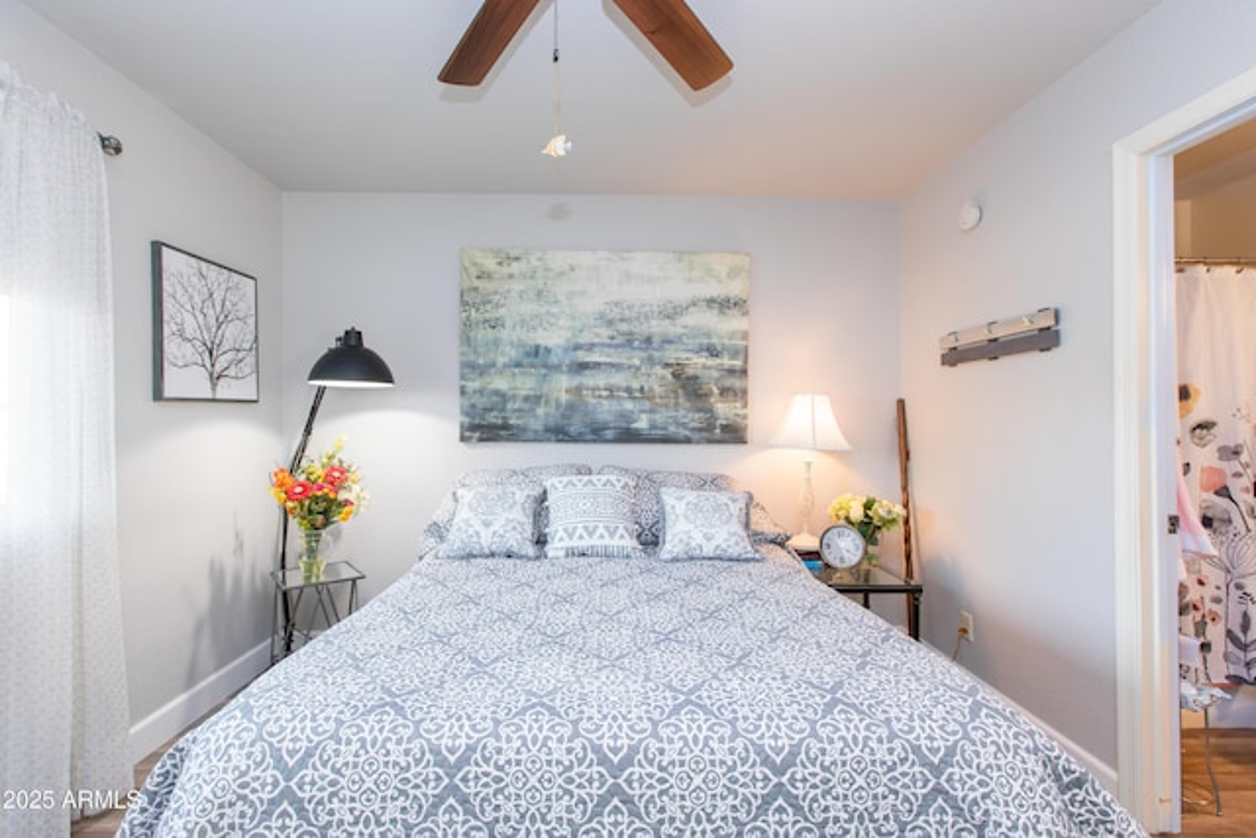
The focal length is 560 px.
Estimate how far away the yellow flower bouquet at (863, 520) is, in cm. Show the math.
Opposite edges: (840, 495), (891, 531)
Real span ≈ 31.2 cm
Apparent span = √((891 - 840)² + (531 - 495)²) = 62 px
Depth = focal length × real span / apparent span = 560 × 31.2 / 62 = 281.8 cm
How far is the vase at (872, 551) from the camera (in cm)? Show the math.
Opposite edges: (873, 530), (871, 568)
Real span ≈ 18.8 cm
Apparent span = √((873 - 871)² + (568 - 530)²) = 38 px
Depth = focal length × real span / apparent span = 560 × 18.8 / 38 = 277.1 cm
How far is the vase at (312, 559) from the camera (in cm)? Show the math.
Opposite edges: (310, 529), (313, 583)
Real span ≈ 25.5 cm
Apparent span = √((313 - 310)² + (583 - 529)²) = 54 px
Depth = focal length × real span / apparent span = 560 × 25.5 / 54 = 264.4 cm
